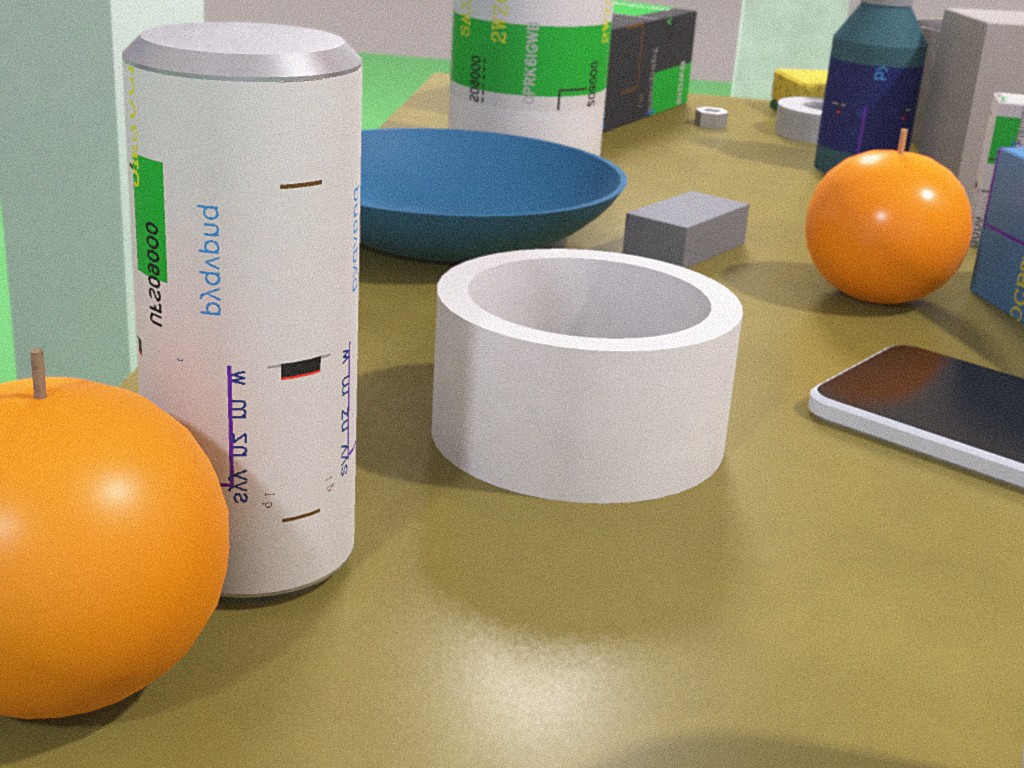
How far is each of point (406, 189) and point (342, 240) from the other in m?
0.371

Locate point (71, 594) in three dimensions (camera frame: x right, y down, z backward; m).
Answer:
(-0.083, 0.040, -0.254)

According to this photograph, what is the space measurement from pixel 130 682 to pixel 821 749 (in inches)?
5.82

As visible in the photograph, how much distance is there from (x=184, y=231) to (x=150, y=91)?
0.100ft

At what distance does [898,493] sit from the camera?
41.0cm

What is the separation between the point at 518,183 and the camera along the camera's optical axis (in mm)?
675

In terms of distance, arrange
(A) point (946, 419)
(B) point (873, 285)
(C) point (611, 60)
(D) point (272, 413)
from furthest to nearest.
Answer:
1. (C) point (611, 60)
2. (B) point (873, 285)
3. (A) point (946, 419)
4. (D) point (272, 413)

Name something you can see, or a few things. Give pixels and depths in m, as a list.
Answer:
- bowl [476,187]: 0.678 m
- block [685,229]: 0.598 m

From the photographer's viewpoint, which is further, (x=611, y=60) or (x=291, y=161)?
(x=611, y=60)

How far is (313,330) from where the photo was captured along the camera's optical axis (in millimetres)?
308

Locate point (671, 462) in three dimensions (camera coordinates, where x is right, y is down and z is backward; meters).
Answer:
(0.047, 0.023, -0.395)

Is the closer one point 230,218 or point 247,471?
point 230,218

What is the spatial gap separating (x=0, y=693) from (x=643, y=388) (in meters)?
0.191

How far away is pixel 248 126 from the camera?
282mm

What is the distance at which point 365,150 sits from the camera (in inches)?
26.52

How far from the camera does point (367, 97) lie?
4.345 m

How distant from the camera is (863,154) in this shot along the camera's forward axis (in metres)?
0.567

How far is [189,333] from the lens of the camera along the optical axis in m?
0.301
